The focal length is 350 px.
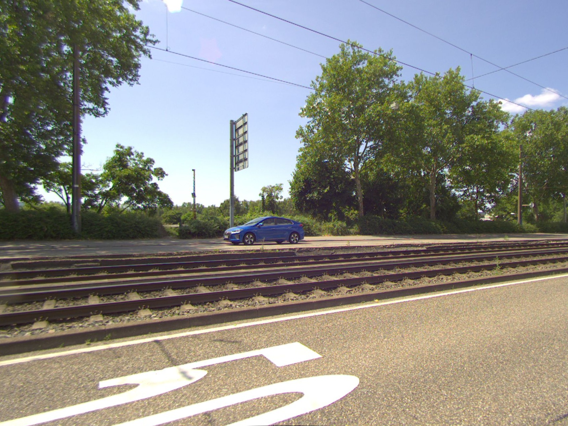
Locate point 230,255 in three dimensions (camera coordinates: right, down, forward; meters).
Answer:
(-1.82, 1.39, 11.92)

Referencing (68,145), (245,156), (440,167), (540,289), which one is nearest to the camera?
(540,289)

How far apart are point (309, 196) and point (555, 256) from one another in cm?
2115

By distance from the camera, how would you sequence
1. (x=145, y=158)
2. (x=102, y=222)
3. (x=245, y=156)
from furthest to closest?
1. (x=145, y=158)
2. (x=245, y=156)
3. (x=102, y=222)

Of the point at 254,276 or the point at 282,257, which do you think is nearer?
the point at 254,276

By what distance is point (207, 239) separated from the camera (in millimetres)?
19276

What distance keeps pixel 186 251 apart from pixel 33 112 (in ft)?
41.7

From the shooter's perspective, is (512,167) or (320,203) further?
(512,167)

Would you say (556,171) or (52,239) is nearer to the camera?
(52,239)

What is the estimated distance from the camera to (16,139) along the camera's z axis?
1746 centimetres

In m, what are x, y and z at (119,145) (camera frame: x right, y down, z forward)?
(-13.19, -5.23, 28.46)

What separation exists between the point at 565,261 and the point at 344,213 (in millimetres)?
24651

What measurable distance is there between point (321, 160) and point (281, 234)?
50.1 ft

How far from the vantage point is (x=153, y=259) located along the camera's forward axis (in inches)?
423

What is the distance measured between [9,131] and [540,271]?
22759 millimetres

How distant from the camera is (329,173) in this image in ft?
103

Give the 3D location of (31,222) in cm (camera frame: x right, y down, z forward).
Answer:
(-1295, 47, 1831)

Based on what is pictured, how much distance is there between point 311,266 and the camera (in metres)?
9.86

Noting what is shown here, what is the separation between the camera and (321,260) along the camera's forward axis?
1122 centimetres

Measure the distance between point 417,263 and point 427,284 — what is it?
423 centimetres

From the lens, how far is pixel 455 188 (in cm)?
4234

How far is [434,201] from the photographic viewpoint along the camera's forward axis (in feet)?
122

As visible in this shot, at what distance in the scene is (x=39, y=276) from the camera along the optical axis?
7.54 metres
